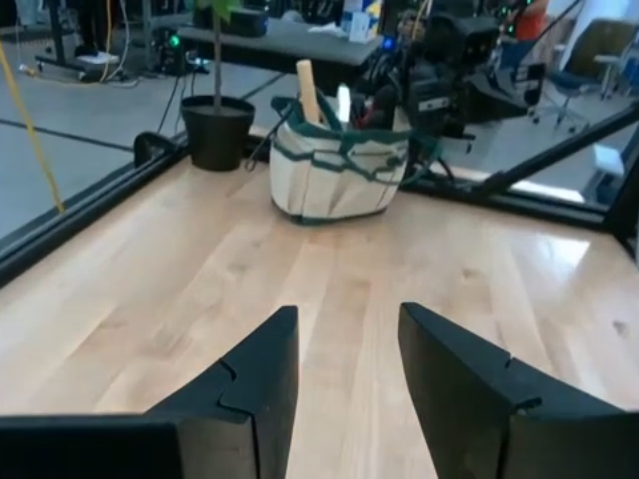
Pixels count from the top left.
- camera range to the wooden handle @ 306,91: 496 millimeters
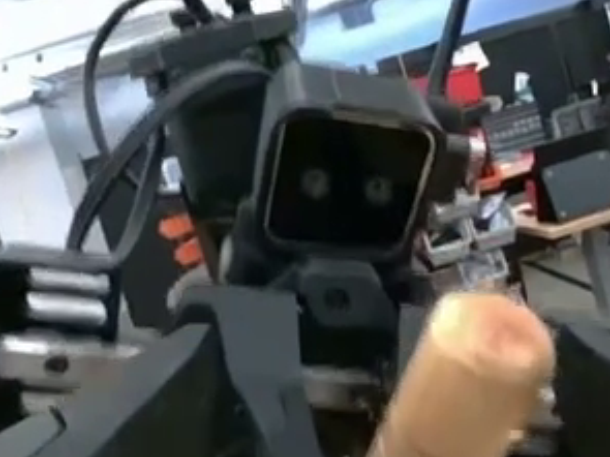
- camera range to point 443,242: 2262 millimeters
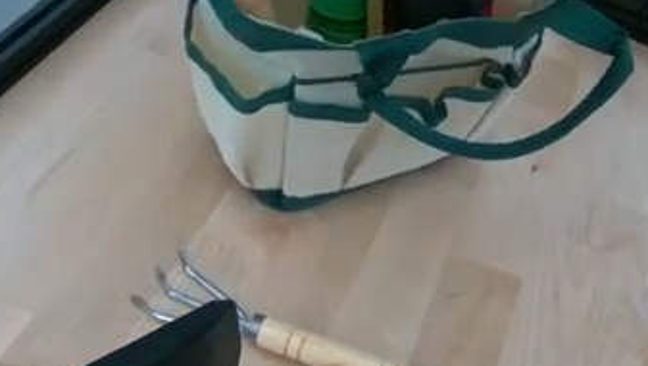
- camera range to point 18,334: 325 millimeters
